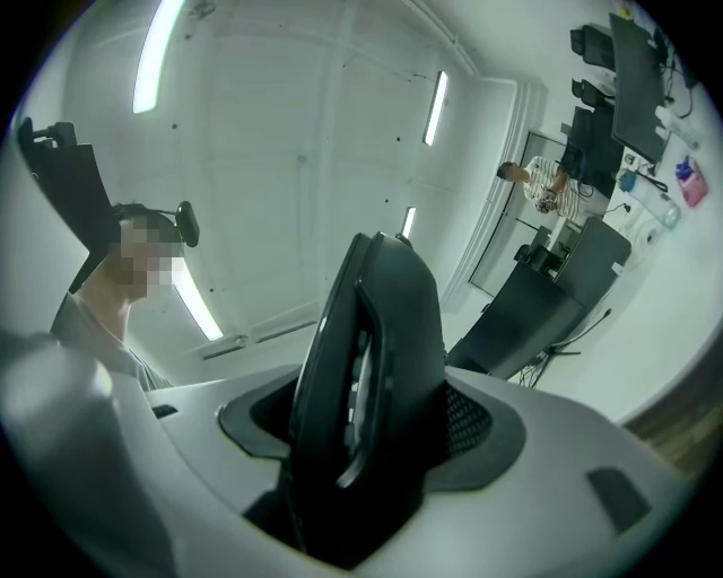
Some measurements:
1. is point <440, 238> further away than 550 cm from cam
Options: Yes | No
No
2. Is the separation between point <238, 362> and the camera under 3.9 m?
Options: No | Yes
Yes
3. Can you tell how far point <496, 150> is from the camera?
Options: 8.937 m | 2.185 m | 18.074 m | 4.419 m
2.185 m
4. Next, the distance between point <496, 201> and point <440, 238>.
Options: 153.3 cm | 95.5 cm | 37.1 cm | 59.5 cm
153.3 cm
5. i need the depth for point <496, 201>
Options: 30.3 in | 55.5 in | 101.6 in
101.6 in
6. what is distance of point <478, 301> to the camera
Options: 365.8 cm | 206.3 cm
365.8 cm
